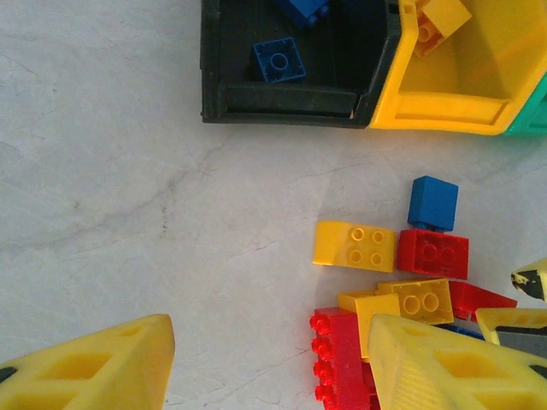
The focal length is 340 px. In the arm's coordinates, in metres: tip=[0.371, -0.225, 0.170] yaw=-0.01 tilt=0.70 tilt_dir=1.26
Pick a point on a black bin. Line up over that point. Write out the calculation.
Black bin: pixel (282, 108)
Where the gripper would land: (218, 298)
Error right in the image ≈ 0.035 m
Error up in the image ≈ 0.127 m
Image right, in the arm's axes = (cos(yaw), sin(yaw)) = (cos(-0.01), sin(-0.01)) = (1.000, -0.010)
Image up, in the arm's axes = (-sin(yaw), cos(yaw)) = (0.010, 1.000)
Move = error right * image right + error up * image up = 0.035 * (1.000, -0.010) + 0.127 * (0.010, 1.000) = (0.036, 0.127) m
New position = tip + move = (0.371, -0.225) + (0.036, 0.127) = (0.407, -0.098) m
Distance to move = sqrt(0.036^2 + 0.127^2) = 0.132 m
Lined up to begin with (within 0.02 m)? 0.132 >= 0.02, so no
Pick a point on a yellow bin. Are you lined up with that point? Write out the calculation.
Yellow bin: pixel (444, 111)
Where the gripper would land: (218, 298)
Error right in the image ≈ 0.159 m
Error up in the image ≈ 0.136 m
Image right, in the arm's axes = (cos(yaw), sin(yaw)) = (cos(-0.01), sin(-0.01)) = (1.000, -0.010)
Image up, in the arm's axes = (-sin(yaw), cos(yaw)) = (0.010, 1.000)
Move = error right * image right + error up * image up = 0.159 * (1.000, -0.010) + 0.136 * (0.010, 1.000) = (0.160, 0.134) m
New position = tip + move = (0.371, -0.225) + (0.160, 0.134) = (0.531, -0.091) m
Distance to move = sqrt(0.160^2 + 0.134^2) = 0.209 m
Lined up (within 0.02 m)? 0.209 >= 0.02, so no
